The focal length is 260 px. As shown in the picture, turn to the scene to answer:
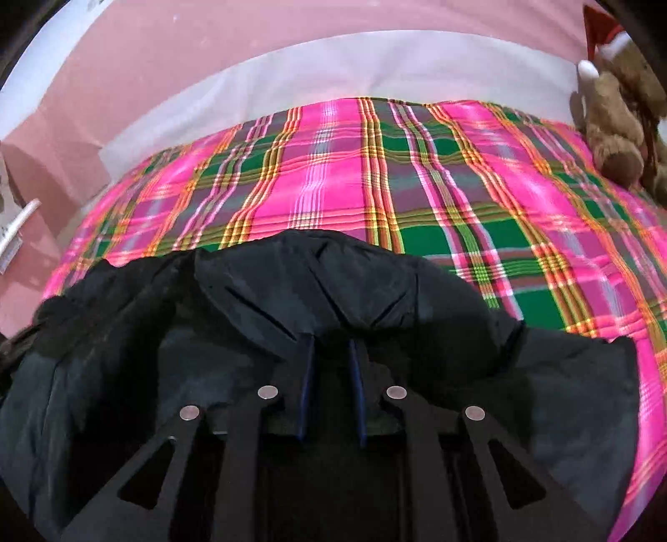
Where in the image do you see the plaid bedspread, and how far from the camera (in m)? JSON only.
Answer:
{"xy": [334, 167], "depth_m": 0.279}

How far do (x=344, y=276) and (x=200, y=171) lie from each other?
363mm

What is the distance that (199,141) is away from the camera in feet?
1.540

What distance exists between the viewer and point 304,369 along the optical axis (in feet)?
0.285

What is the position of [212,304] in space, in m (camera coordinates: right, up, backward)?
(-0.066, -0.014, -0.132)

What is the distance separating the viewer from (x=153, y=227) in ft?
0.960

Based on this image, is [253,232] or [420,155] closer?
[253,232]

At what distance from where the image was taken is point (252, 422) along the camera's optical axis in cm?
5.9

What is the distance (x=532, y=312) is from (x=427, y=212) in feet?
0.408

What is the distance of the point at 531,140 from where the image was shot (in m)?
0.280

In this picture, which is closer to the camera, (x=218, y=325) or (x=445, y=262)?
(x=218, y=325)

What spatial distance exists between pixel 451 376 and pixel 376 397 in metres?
0.051

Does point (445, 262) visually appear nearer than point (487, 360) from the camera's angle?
No

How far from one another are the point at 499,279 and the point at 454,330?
7.9 centimetres

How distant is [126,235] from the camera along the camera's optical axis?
11.75 inches

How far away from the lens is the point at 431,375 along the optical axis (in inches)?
4.13

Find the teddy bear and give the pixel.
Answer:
(617,117)

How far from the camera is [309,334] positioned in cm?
11.4

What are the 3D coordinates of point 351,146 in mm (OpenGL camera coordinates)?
(26, 175, -305)
